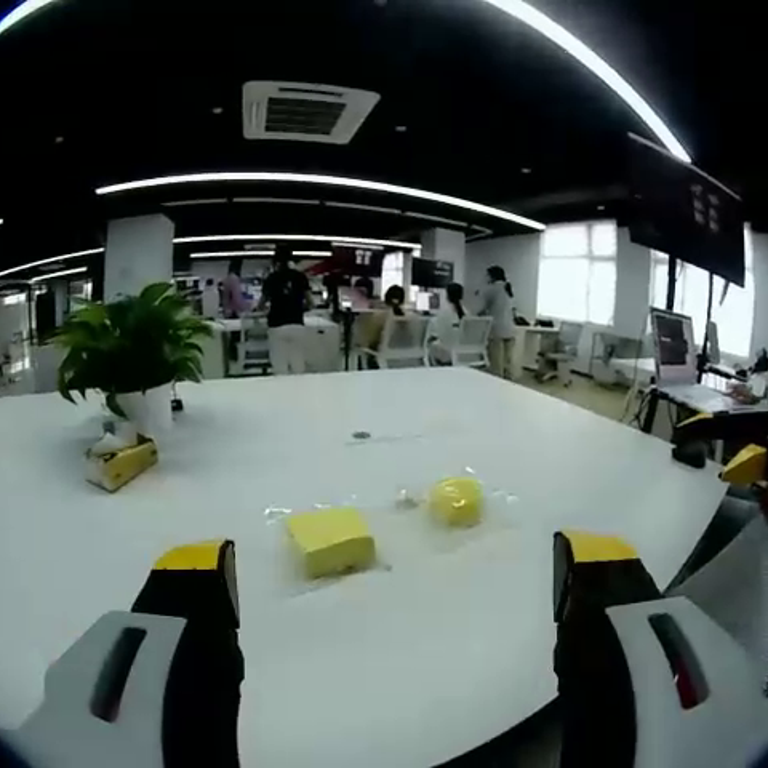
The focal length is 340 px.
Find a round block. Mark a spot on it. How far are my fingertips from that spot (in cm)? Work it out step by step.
Where the fingertips would meet: at (386, 515), depth ≈ 12.4 cm
Round block: at (455, 501), depth ≈ 42.5 cm
Ahead = object depth - fingertip depth = 42.5 - 12.4 = 30.1 cm
Right of the fingertips ≈ 8.4 cm
Down from the fingertips ≈ 10.4 cm
Straight-line distance = √(ahead² + right² + down²) = √(30.1² + 8.4² + 10.4²) = 32.9 cm
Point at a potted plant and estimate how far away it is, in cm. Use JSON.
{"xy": [132, 346], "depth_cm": 47.1}
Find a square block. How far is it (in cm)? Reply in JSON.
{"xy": [328, 540], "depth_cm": 33.2}
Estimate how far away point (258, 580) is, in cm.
30.4
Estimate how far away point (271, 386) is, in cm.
105.3
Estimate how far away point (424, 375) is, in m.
1.303
